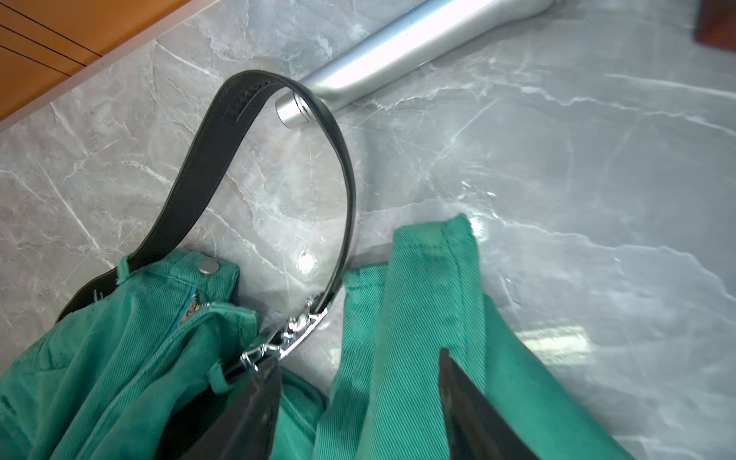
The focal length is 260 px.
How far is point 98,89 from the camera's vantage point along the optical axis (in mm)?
333

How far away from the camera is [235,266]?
25.0 cm

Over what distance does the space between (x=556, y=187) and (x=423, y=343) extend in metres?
0.13

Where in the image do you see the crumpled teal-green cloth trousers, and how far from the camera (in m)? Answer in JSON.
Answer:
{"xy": [119, 358], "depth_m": 0.185}

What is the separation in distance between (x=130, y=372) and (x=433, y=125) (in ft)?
0.91

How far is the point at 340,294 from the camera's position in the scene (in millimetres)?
218

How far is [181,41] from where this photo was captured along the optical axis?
29.1 centimetres

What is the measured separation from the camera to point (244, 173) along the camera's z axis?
0.836 feet

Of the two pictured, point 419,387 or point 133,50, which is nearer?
point 419,387

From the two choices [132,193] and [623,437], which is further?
[132,193]

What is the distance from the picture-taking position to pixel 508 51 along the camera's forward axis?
0.611ft

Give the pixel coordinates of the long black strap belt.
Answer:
(199, 167)

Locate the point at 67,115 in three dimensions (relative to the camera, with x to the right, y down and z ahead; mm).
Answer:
(-402, -138, 353)

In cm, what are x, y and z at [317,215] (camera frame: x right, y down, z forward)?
(-3.8, -0.7, 22.8)

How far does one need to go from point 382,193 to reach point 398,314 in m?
0.09

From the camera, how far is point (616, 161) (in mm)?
164

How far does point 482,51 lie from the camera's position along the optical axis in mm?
192

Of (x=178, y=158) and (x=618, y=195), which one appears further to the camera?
(x=178, y=158)

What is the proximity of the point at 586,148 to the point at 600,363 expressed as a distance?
0.419 ft
